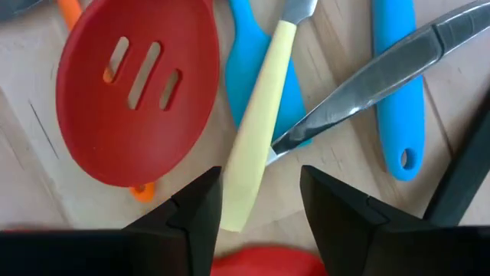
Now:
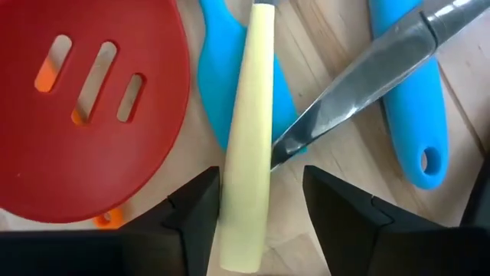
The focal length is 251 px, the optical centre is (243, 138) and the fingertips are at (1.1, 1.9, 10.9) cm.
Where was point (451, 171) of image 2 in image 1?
[424, 167]
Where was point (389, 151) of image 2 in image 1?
[377, 148]
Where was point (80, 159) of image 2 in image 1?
[132, 138]
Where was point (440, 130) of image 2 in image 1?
[419, 135]
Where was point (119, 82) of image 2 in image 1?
[162, 75]
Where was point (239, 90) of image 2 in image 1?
[254, 92]
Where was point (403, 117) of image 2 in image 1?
[390, 122]
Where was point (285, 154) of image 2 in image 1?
[292, 144]
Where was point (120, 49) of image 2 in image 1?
[164, 48]
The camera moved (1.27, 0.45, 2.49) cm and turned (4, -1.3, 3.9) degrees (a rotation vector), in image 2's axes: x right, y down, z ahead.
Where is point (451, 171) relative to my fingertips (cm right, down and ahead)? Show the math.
Match in image 1: (424, 167)
Lens distortion: small
Without the rotation = (424, 167) rotated by (-4, 1.3, -3.9) degrees = (437, 173)
Shift in x = 437 - 451 = -14 px
Pixels from centre = 437 - 243 = 194 px
Depth = (focal length × move right - pixels from centre × move ahead) / shift = (251 × 1.27 - 194 × 2.49) / (-14) = (318.77 - 483.06) / (-14) = -164.29 / (-14) = 11.7 cm
Right of the camera = (x - centre x) × depth / focal length = (451 - 243) × 11.7 / 251 = 9.7 cm
Down from the camera = (y - centre y) × depth / focal length = (171 - 138) × 11.7 / 251 = 1.5 cm
Offset = (right, down, depth) - fingertips = (9.7, 1.5, 11.7) - (1.1, 1.9, 10.9) = (8.6, -0.4, 0.8) cm
Is that point where the fingertips would close? no
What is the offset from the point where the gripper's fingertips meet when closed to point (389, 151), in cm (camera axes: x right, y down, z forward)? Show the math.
Match in image 1: (377, 148)
Lens distortion: small
Without the rotation = (377, 148) rotated by (-4, 1.3, -3.9) degrees = (386, 156)
Shift in y = 156 - 151 = 5 px, too small to triangulate
Estimated depth ≈ 12.3 cm
Right of the camera = (x - centre x) × depth / focal length = (389 - 243) × 12.3 / 251 = 7.2 cm
Down from the camera = (y - centre y) × depth / focal length = (151 - 138) × 12.3 / 251 = 0.6 cm
Offset = (right, down, depth) - fingertips = (7.2, 0.6, 12.3) - (1.1, 1.9, 10.9) = (6.1, -1.3, 1.4) cm
Is that point where the fingertips would close? no
